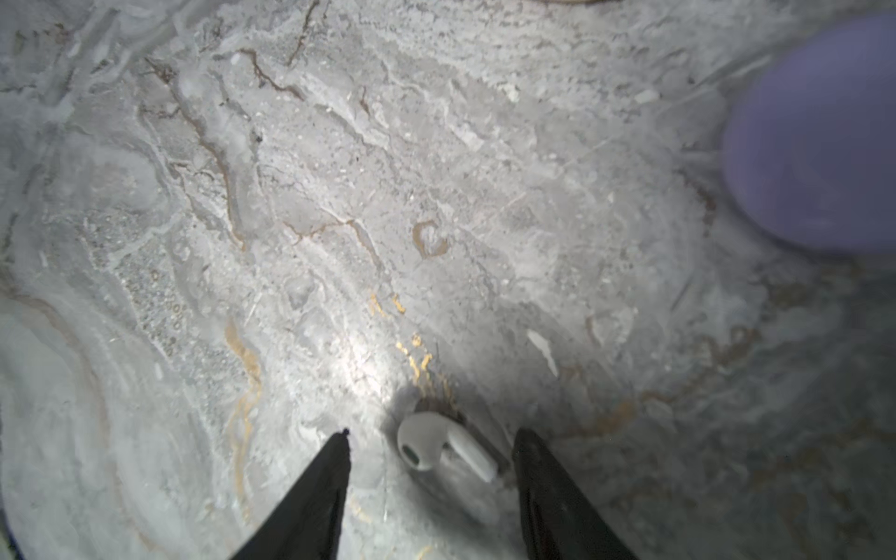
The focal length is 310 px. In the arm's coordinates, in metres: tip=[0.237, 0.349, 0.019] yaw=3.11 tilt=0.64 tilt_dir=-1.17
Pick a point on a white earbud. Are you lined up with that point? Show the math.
White earbud: pixel (425, 444)
Where the gripper would land if lowered vertically: (428, 450)
Offset right in the picture ≈ 0.000 m
Offset up in the picture ≈ 0.003 m
Picture right, in the arm's axes = (cos(yaw), sin(yaw)) = (cos(3.11), sin(3.11)) = (-1.000, 0.032)
Picture up, in the arm's axes = (-sin(yaw), cos(yaw)) = (-0.032, -1.000)
Move = offset right * picture right + offset up * picture up = 0.000 * (-1.000, 0.032) + 0.003 * (-0.032, -1.000) = (0.000, -0.003) m
New position = tip + move = (0.237, 0.349) + (0.000, -0.003) = (0.237, 0.346) m
Distance to move = sqrt(0.000^2 + (-0.003)^2) = 0.003 m
Lined up (within 0.02 m)? 0.003 < 0.02, so yes
